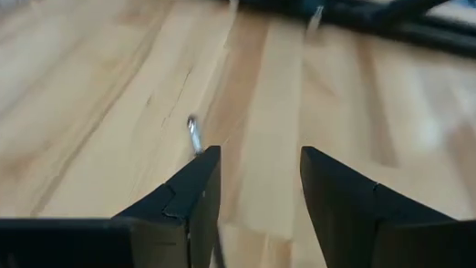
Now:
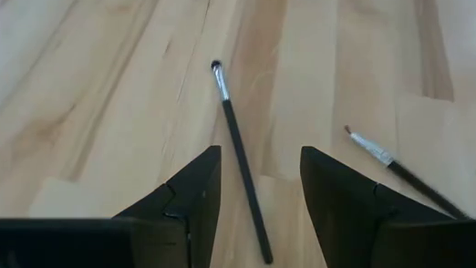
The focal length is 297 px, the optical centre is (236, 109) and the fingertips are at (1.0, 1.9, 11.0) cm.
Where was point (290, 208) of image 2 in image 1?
[253, 255]
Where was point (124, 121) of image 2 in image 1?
[98, 162]
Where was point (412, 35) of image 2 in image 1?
[362, 114]
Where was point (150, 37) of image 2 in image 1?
[132, 91]
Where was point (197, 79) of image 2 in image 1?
[172, 132]
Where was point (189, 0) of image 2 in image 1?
[172, 64]
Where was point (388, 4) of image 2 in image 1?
[342, 89]
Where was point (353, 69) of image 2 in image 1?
[313, 136]
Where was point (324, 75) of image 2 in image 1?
[288, 138]
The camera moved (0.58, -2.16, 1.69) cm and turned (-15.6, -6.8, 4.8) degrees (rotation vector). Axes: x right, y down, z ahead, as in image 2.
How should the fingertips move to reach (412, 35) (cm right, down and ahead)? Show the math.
Match in image 1: (362, 114)
Lens distortion: small, but the shift is too small to rely on once the turn is undone
Depth by eye: about 23.9 cm
Right of the camera: about 14.4 cm
Down from the camera: about -6.1 cm
Offset = (right, down, depth) - fingertips = (14.4, -6.1, 23.9) - (1.0, 1.9, 11.0) = (13.4, -8.0, 12.9) cm
Would the fingertips close on that exact spot? no
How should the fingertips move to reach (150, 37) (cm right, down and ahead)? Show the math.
Match in image 1: (132, 91)
Lens distortion: small
Without the rotation = (132, 91) rotated by (15.6, 6.8, -4.8) degrees = (162, 16)
Disparity in y = 16 - 37 = -21 px
Pixels from centre = 16 - 109 = -93 px
Depth = (focal length * move down - pixels from centre * move ahead) / disparity = (297 * (-2.16) - (-93) * 1.69) / (-21) = (-641.52 - (-157.17)) / (-21) = -484.35 / (-21) = 23.1 cm
Right of the camera = (x - centre x) * depth / focal length = (150 - 236) * 23.1 / 297 = -6.7 cm
Down from the camera = (y - centre y) * depth / focal length = (37 - 109) * 23.1 / 297 = -5.6 cm
Offset = (right, down, depth) - fingertips = (-6.7, -5.6, 23.1) - (1.0, 1.9, 11.0) = (-7.7, -7.5, 12.1) cm
Would the fingertips close on that exact spot? no
